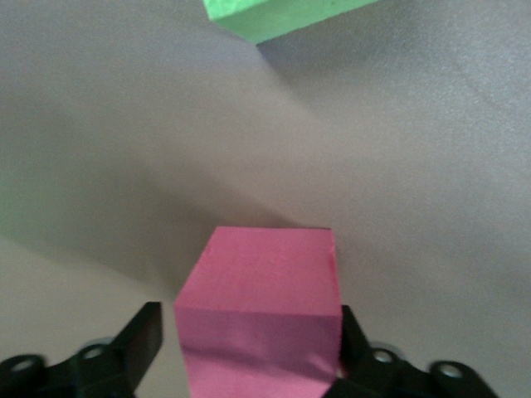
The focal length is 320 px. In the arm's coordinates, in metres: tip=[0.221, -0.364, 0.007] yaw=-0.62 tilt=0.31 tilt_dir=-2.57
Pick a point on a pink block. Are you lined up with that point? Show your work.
Pink block: at (257, 308)
Spot straight below the gripper: (253, 300)
Error right in the image ~ 0.013 m
Error up in the image ~ 0.046 m (as if seen from straight overhead; perspective puts the point's pixel below the landing spot)
Image right, in the arm's axes = (cos(yaw), sin(yaw)) = (cos(-0.62), sin(-0.62)) = (0.814, -0.581)
Image up, in the arm's axes = (-sin(yaw), cos(yaw)) = (0.581, 0.814)
Move = error right * image right + error up * image up = 0.013 * (0.814, -0.581) + 0.046 * (0.581, 0.814) = (0.037, 0.030) m
Goal = tip + move = (0.221, -0.364) + (0.037, 0.030) = (0.258, -0.334) m
Distance to move = sqrt(0.037**2 + 0.030**2) = 0.048 m
Lined up (within 0.02 m)? 0.048 >= 0.02, so no
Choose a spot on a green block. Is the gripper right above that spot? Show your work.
Green block: at (259, 21)
Spot straight below the gripper: (253, 300)
Error right in the image ~ 0.013 m
Error up in the image ~ 0.133 m
Image right, in the arm's axes = (cos(yaw), sin(yaw)) = (cos(-0.62), sin(-0.62)) = (0.814, -0.581)
Image up, in the arm's axes = (-sin(yaw), cos(yaw)) = (0.581, 0.814)
Move = error right * image right + error up * image up = 0.013 * (0.814, -0.581) + 0.133 * (0.581, 0.814) = (0.088, 0.101) m
Goal = tip + move = (0.221, -0.364) + (0.088, 0.101) = (0.309, -0.263) m
Distance to move = sqrt(0.088**2 + 0.101**2) = 0.134 m
Lined up (within 0.02 m)? 0.134 >= 0.02, so no
